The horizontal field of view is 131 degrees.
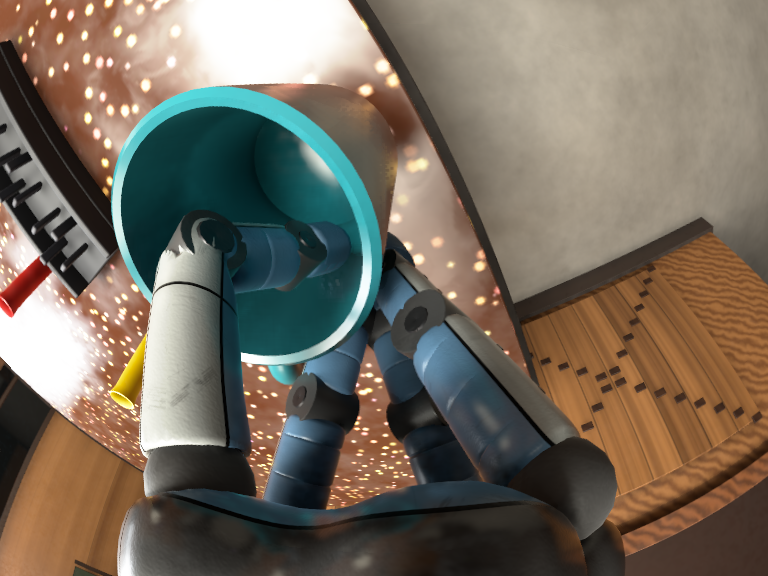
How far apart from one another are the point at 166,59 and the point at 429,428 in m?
0.263

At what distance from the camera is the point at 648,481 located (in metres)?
0.584

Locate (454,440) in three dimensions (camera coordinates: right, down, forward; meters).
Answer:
(0.021, 0.046, 0.092)

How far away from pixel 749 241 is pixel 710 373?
124.1cm

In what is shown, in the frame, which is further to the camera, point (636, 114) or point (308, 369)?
point (636, 114)

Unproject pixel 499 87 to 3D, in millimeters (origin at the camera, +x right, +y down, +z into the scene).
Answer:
(339, -588, 828)

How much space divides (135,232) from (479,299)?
0.257 meters

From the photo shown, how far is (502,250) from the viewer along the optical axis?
117.4 cm

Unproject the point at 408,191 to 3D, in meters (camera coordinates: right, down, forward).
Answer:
(0.017, -0.066, 0.225)

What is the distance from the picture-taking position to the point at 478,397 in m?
0.056

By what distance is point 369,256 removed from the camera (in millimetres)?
69

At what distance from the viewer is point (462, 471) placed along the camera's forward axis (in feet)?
0.282

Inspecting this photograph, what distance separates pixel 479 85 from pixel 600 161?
50.6 cm

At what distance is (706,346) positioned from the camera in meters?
0.707

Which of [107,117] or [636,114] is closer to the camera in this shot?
[107,117]

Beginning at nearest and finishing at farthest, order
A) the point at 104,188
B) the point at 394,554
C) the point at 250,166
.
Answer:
1. the point at 394,554
2. the point at 250,166
3. the point at 104,188

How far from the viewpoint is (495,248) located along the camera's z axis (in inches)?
46.04

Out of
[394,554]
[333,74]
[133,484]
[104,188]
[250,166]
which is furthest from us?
[133,484]

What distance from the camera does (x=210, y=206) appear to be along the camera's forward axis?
11.5cm

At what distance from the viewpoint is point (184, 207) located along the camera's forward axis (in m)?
0.100

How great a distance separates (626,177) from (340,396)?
4.334ft

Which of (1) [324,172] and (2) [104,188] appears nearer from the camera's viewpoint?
(1) [324,172]

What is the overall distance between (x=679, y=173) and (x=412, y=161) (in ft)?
4.613
